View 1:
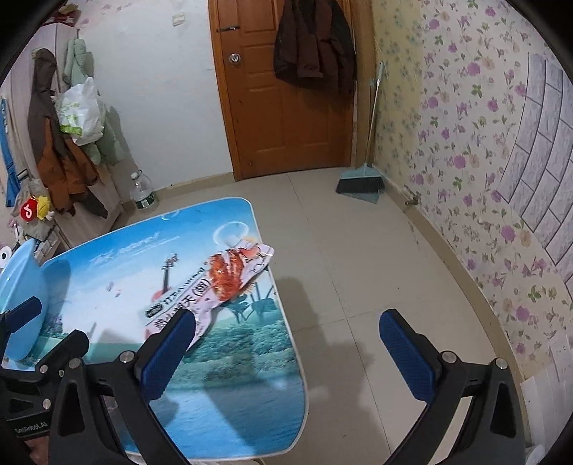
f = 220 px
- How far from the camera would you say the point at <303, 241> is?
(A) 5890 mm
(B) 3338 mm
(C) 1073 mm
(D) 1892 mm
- C
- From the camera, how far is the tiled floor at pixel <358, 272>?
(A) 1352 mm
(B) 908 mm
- B
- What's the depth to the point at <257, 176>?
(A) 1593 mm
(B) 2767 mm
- A
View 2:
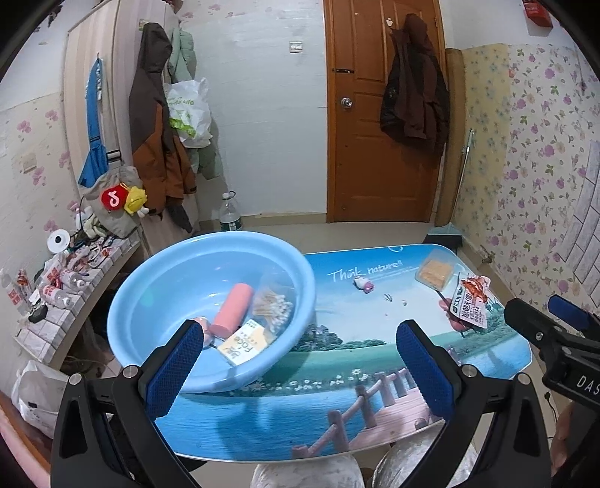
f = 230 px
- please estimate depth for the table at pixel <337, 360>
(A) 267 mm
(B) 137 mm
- A
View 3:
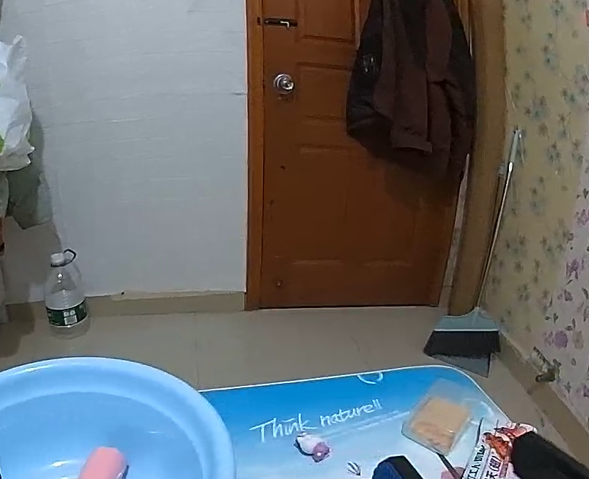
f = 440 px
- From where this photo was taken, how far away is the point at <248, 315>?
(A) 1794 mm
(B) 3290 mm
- A
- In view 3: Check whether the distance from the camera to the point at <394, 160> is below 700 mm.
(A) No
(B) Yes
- A
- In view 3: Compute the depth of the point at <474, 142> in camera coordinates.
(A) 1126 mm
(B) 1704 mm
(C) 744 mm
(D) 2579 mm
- B
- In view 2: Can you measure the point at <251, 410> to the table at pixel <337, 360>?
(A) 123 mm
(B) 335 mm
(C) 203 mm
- A
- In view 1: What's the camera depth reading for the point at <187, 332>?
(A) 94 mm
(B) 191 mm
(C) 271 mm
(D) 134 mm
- A
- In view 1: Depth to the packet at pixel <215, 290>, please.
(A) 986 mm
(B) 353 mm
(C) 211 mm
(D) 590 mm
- C
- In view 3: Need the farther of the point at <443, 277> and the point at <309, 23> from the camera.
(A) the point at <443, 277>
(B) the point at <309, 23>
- A
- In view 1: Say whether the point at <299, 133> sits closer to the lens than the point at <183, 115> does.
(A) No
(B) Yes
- A
